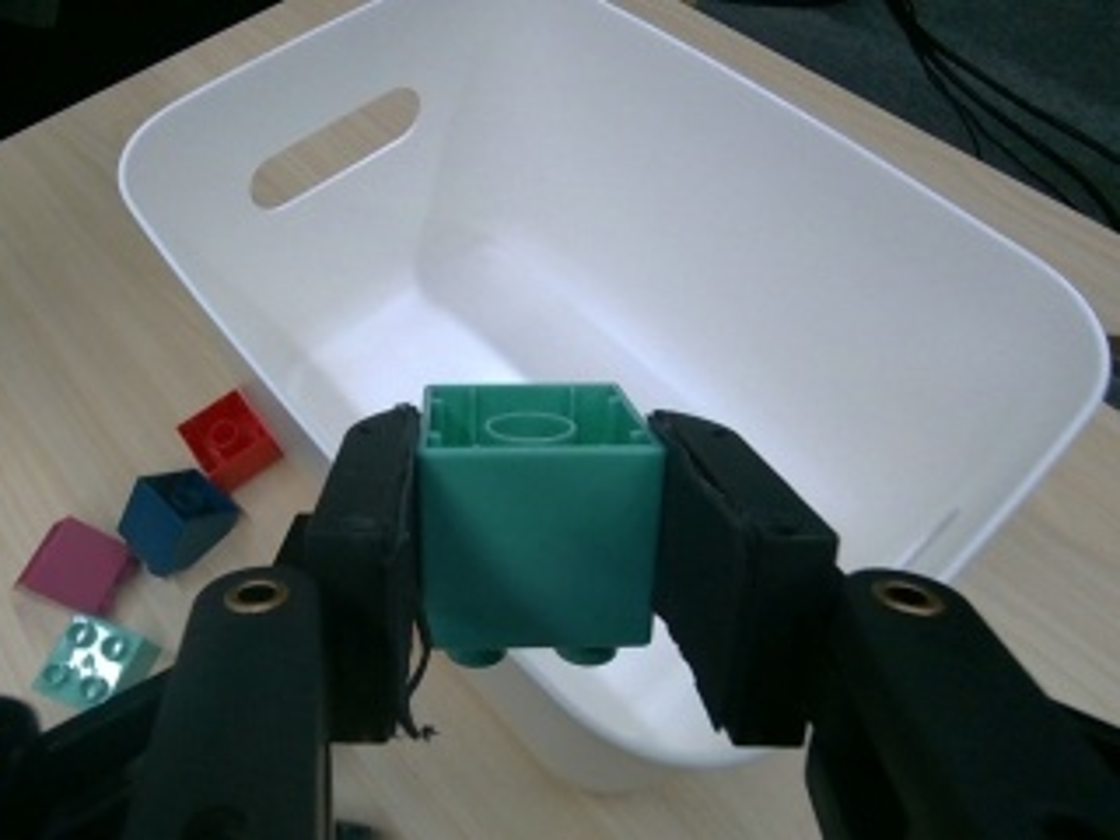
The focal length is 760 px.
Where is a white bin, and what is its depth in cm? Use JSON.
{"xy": [614, 225], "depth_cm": 34.0}
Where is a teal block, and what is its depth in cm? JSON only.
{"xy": [537, 453], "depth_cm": 9.0}
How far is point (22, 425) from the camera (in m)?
0.365
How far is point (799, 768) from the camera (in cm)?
27.7
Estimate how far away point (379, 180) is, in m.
0.335
